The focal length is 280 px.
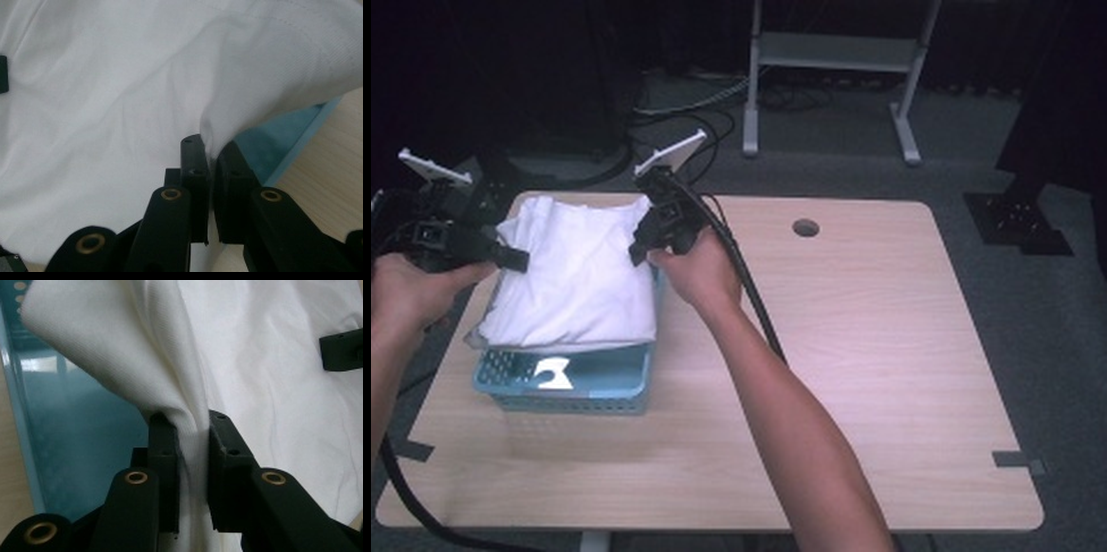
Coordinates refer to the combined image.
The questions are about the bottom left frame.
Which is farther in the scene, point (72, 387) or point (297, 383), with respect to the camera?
point (72, 387)

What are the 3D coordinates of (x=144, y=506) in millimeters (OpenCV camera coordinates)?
(-8, 19, 60)

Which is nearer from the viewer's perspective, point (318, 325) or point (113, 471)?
point (318, 325)

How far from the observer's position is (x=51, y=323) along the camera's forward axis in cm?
8.6

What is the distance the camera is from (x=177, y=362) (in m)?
0.088

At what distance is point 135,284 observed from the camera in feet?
0.279

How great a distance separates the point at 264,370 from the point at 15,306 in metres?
0.212

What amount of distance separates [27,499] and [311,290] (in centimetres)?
26.4

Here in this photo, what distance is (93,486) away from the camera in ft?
0.820

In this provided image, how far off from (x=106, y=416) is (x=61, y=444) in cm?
5.0

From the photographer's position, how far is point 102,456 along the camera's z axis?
0.853 feet

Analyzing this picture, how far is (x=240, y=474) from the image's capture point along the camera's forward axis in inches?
3.03

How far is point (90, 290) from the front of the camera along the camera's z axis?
9.0 cm

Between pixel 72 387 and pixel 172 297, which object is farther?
pixel 72 387

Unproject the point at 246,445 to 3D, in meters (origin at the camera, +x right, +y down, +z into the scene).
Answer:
(0.019, 0.009, 0.083)

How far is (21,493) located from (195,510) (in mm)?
195

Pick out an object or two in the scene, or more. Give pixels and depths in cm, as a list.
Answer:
- white cloth (249,349): 17.0 cm
- basket (49,419): 24.6 cm

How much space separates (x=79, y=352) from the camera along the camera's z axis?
0.295 feet
